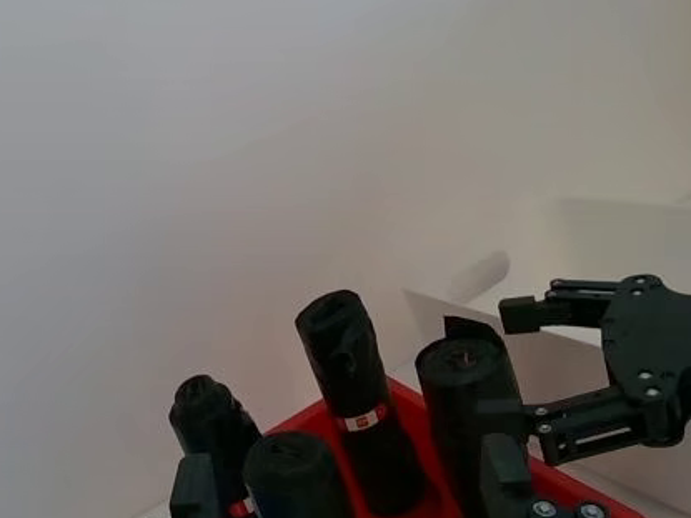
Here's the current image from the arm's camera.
Prompt: Please tell me the depth of the surface at 327,470 as seen from the camera. Report lengths in inches.
Response: 11.0 in.

Prompt: How much more distant from the viewpoint is the surface at 640,165 than the surface at 322,207 in inches?
Response: 8.0 in.

Prompt: Which has the larger depth value, the surface at 645,328 or the surface at 110,144?
Response: The surface at 110,144.

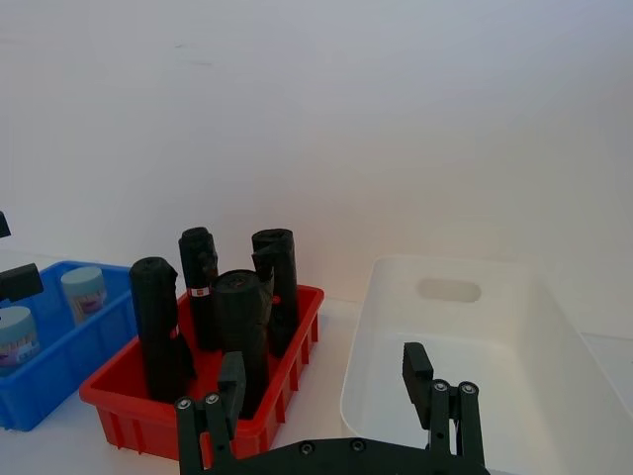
Prompt: Please tell me the depth of the surface at 418,257 as seen from the camera. Report lengths in inches.
Response: 19.8 in.

Prompt: Which has the larger depth value, the surface at 36,242 or the surface at 387,117?
Response: The surface at 36,242.

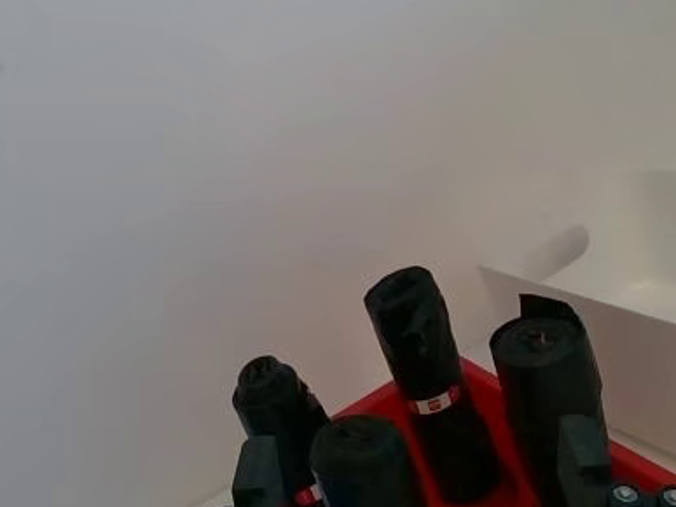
Prompt: Please tell me the depth of the surface at 669,327 as seen from the camera. Report lengths in inches.
Response: 15.0 in.

Prompt: Which has the larger depth value, the surface at 675,347 or the surface at 477,214?
Response: The surface at 477,214.

